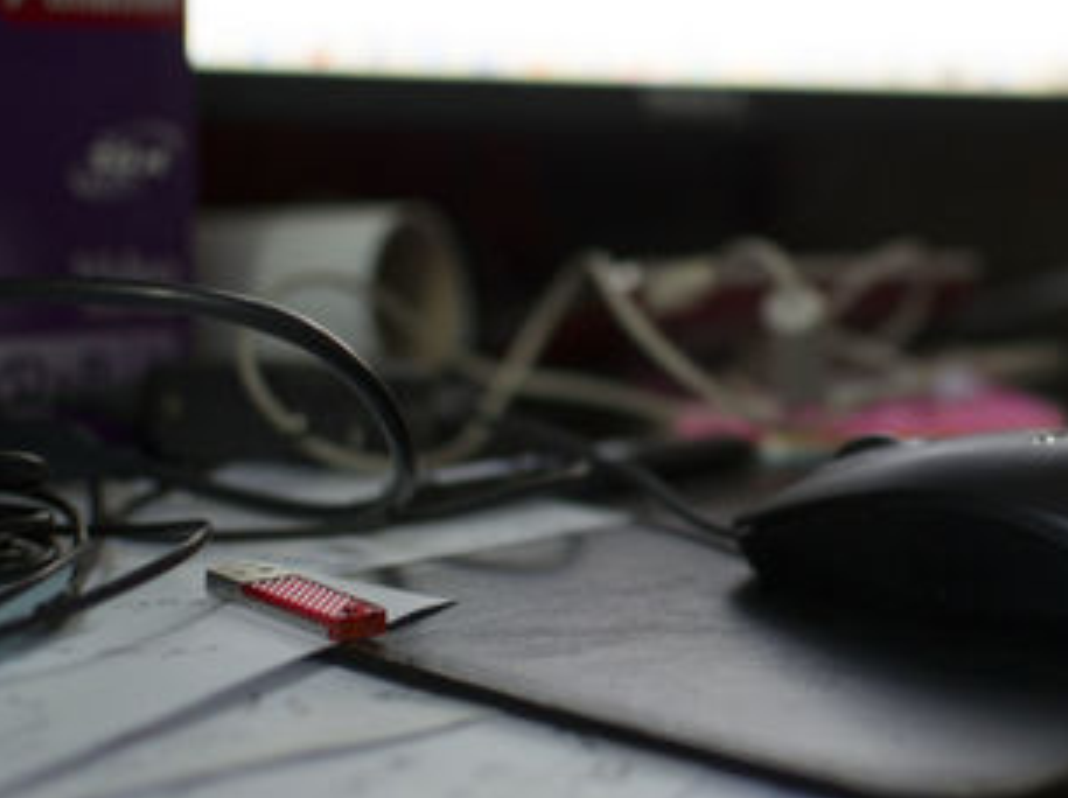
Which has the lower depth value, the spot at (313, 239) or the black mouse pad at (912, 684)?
the black mouse pad at (912, 684)
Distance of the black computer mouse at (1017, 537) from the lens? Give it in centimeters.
57.7 centimeters
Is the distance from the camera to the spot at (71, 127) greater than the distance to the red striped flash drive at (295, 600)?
yep
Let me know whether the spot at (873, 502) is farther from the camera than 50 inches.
nope
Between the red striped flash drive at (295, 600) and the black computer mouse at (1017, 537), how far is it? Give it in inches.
5.6 inches
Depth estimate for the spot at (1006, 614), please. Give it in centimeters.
58.4 centimeters
